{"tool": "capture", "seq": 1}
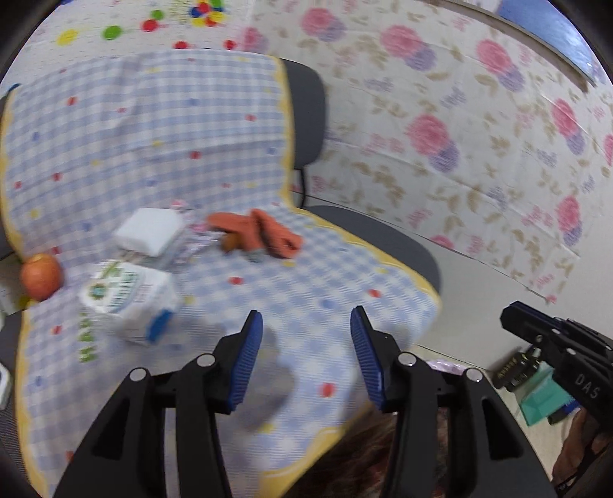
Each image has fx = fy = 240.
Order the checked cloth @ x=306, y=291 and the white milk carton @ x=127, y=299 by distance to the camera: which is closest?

The white milk carton

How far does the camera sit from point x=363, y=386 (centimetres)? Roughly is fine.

21 centimeters

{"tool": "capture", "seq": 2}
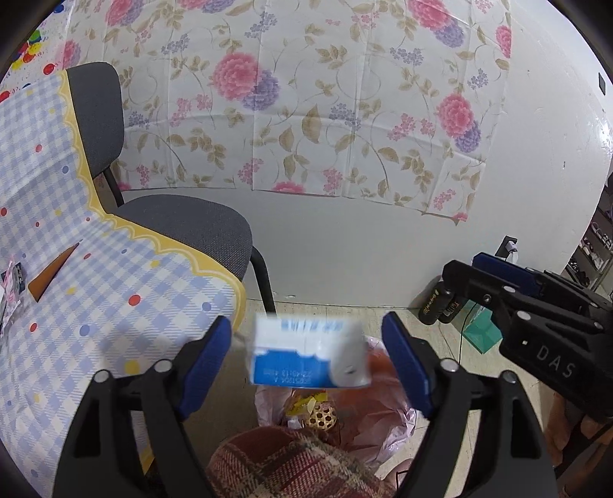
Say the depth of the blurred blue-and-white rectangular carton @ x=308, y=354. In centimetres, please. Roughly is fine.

12 centimeters

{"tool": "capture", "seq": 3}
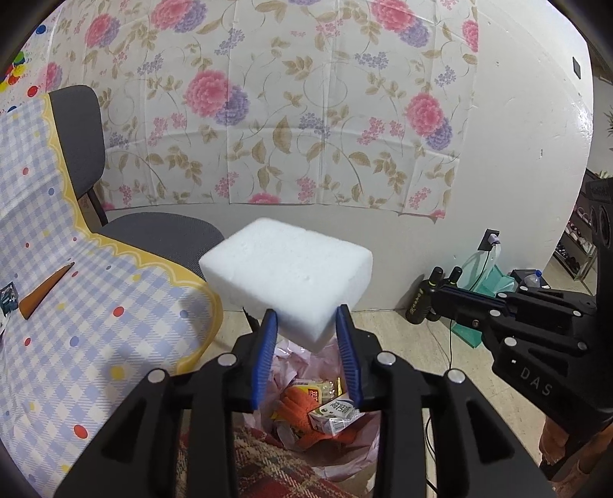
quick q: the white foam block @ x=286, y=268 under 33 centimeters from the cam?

Yep

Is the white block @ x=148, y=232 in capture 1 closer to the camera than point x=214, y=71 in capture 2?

Yep

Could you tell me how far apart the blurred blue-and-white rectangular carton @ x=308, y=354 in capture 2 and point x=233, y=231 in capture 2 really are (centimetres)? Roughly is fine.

23 centimeters

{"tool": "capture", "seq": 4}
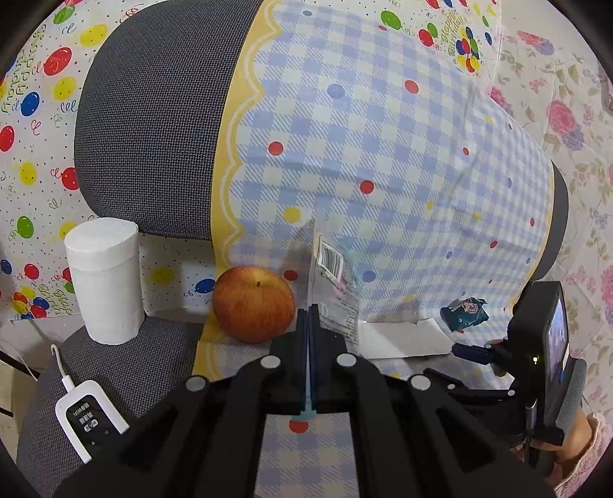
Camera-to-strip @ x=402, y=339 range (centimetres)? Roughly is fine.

27 centimeters

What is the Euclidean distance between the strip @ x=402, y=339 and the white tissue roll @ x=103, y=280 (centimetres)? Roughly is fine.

33 centimeters

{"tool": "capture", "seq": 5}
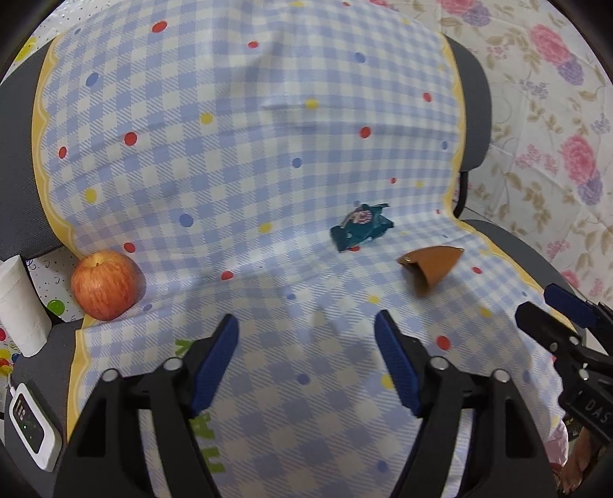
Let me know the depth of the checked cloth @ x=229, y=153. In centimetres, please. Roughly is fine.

19 centimeters

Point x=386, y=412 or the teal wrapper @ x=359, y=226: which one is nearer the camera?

Point x=386, y=412

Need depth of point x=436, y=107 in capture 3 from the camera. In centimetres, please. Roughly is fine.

42 centimeters

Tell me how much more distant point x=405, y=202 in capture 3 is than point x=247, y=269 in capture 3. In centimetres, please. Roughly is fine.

45 centimeters

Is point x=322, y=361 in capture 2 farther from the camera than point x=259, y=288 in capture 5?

Nope

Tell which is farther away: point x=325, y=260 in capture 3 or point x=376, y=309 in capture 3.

Point x=376, y=309 in capture 3

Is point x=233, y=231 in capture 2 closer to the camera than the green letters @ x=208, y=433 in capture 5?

Nope

